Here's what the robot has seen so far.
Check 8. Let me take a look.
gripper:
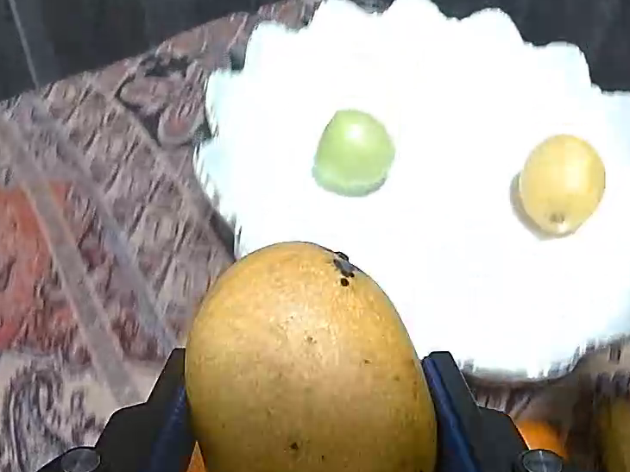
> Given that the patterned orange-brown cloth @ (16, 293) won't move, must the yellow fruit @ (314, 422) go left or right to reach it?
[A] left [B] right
A
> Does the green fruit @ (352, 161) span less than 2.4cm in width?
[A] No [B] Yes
A
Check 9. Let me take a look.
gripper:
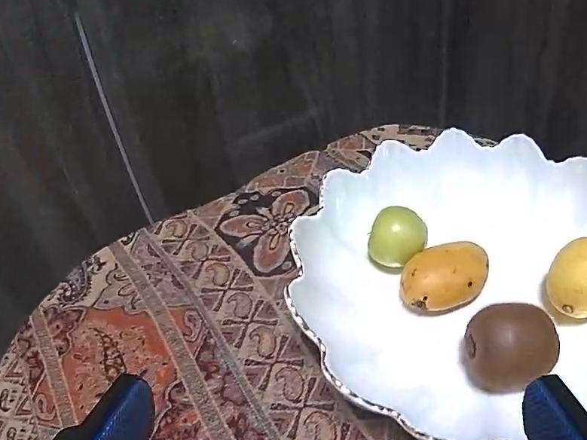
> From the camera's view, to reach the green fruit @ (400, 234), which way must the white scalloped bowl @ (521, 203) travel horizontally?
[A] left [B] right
A
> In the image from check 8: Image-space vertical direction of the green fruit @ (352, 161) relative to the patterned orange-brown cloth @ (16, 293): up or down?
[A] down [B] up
B
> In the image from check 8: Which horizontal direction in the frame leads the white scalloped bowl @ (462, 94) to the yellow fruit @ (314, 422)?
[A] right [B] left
B
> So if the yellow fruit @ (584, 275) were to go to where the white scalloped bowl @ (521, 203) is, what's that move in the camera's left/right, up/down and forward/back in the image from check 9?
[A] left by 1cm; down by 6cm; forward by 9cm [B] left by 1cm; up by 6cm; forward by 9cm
B
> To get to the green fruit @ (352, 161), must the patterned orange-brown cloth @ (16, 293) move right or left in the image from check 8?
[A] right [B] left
A
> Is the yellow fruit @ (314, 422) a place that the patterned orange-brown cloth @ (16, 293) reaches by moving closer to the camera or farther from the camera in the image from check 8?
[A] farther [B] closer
B
